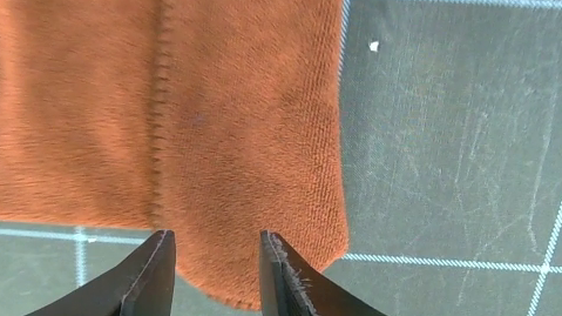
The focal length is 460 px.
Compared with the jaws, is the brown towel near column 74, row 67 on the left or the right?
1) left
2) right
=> 1) left
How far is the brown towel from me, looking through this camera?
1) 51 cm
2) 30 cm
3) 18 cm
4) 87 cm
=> 3) 18 cm
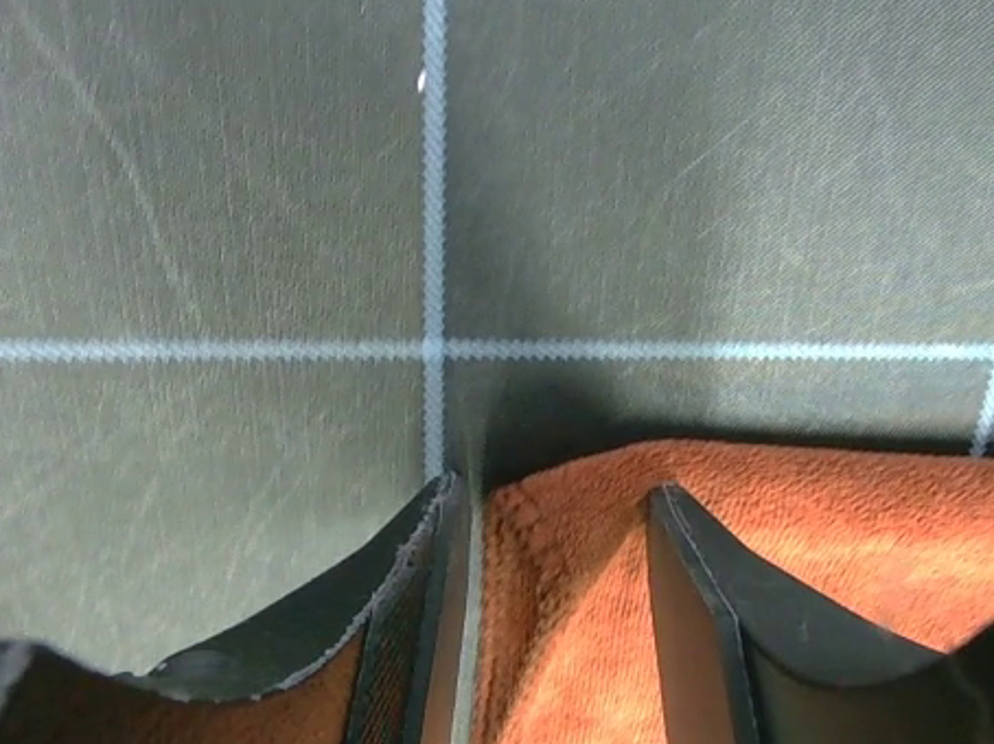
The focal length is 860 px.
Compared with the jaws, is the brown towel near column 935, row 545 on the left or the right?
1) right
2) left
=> 1) right
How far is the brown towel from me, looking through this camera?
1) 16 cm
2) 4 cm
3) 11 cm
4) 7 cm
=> 1) 16 cm
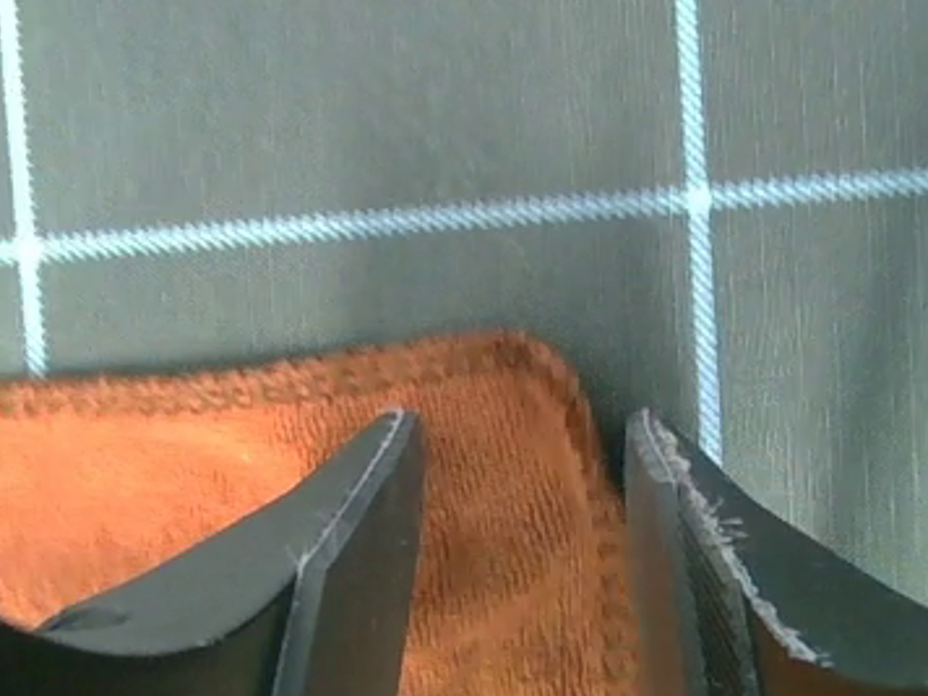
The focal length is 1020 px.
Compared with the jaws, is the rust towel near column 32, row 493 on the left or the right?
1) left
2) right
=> 1) left
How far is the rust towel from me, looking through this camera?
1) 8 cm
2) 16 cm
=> 2) 16 cm
